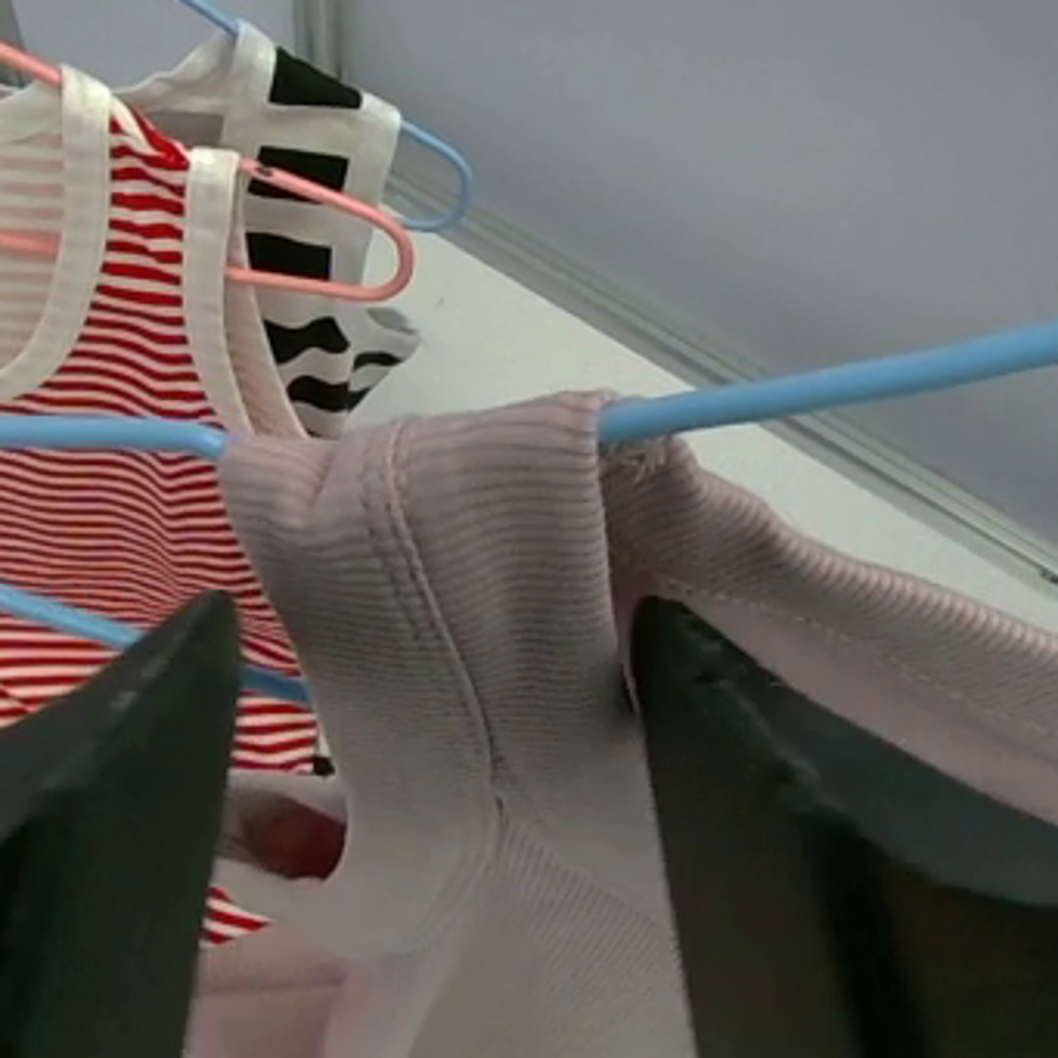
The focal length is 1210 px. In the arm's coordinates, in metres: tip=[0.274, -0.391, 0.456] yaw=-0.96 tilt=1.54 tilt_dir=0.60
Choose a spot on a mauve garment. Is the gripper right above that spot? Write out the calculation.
Mauve garment: at (442, 923)
Spot straight below the gripper: (448, 633)
Error right in the image ≈ 0.004 m
Error up in the image ≈ -0.016 m
Image right, in the arm's axes = (cos(yaw), sin(yaw)) = (cos(-0.96), sin(-0.96)) = (0.574, -0.819)
Image up, in the arm's axes = (-sin(yaw), cos(yaw)) = (0.819, 0.574)
Move = error right × image right + error up × image up = 0.004 × (0.574, -0.819) + (-0.016) × (0.819, 0.574) = (-0.011, -0.012) m
Target = tip + move = (0.274, -0.391) + (-0.011, -0.012) = (0.263, -0.403) m
Length of the move = √((-0.011)² + (-0.012)²) = 0.016 m
Lined up (within 0.02 m)? 0.016 < 0.02, so yes
